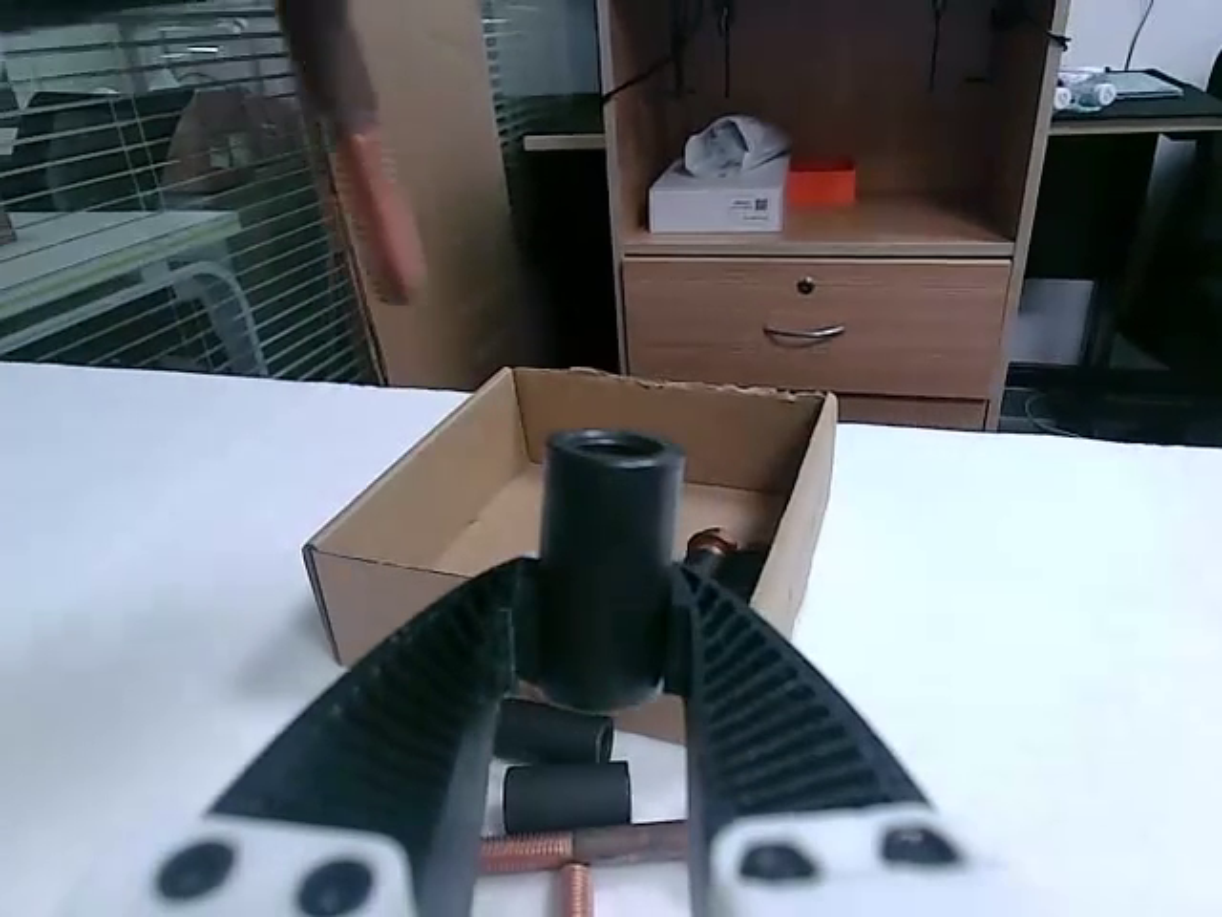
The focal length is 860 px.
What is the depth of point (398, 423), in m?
0.48
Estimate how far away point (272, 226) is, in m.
1.13
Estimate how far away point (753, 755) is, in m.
0.09
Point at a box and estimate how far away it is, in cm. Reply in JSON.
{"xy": [411, 526], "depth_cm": 33.8}
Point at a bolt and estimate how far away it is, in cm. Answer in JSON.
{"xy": [575, 853], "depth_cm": 22.7}
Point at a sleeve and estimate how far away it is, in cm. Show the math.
Location: (611, 545)
Edges: (585, 711), (620, 431)
Size in pixels = sqrt((620 - 585)^2 + (711 - 431)^2) = 282 px
True size ≈ 4.0 cm
Distance = focal length * true size / size in pixels = 860 * 4.0 / 282 = 12.2 cm
